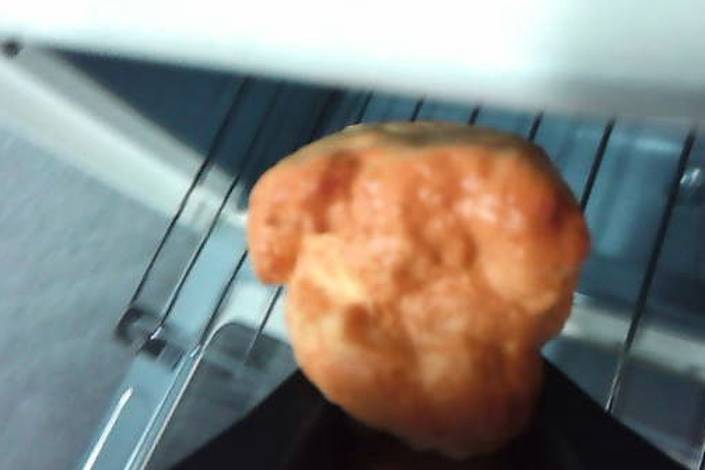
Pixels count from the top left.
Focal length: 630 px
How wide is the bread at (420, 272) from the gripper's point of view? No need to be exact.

I'd say 4 centimetres.

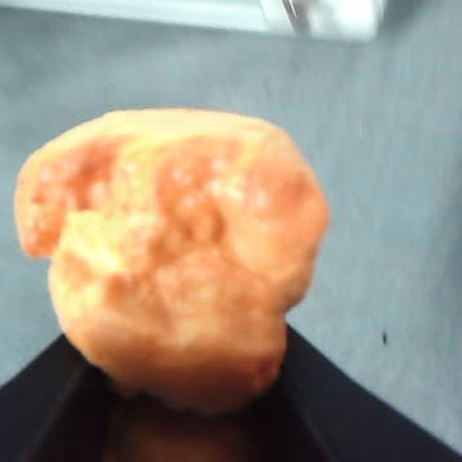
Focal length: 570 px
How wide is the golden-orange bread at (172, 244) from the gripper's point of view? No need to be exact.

I'd say 5 centimetres.

